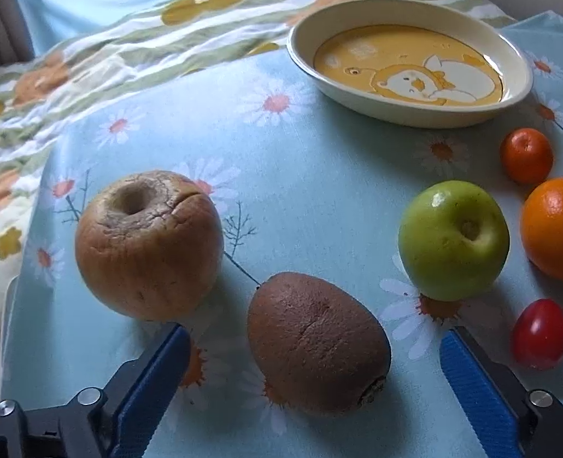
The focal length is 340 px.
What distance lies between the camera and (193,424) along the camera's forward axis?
135 millimetres

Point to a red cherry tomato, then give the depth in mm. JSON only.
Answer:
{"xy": [539, 333], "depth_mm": 108}

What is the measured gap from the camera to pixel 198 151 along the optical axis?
0.752 ft

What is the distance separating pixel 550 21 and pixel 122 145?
584mm

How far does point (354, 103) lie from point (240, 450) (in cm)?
20.3

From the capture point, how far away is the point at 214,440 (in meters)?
0.130

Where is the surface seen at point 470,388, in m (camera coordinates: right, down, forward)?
(0.055, 0.047, 0.080)

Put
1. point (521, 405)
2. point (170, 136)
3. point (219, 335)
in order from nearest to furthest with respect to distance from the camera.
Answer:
1. point (521, 405)
2. point (219, 335)
3. point (170, 136)

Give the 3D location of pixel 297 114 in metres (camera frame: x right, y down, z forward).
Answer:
(0.010, -0.083, 0.234)

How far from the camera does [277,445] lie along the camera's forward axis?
0.411 ft

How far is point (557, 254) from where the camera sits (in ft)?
0.393

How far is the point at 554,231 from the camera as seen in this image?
0.120 m

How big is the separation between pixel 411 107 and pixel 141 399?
187 millimetres

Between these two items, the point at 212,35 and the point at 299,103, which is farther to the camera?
the point at 212,35

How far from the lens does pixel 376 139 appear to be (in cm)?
21.0

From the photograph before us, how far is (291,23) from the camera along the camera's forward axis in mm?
699

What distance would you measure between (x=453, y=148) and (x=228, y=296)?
16.8 cm

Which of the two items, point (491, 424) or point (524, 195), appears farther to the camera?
point (524, 195)
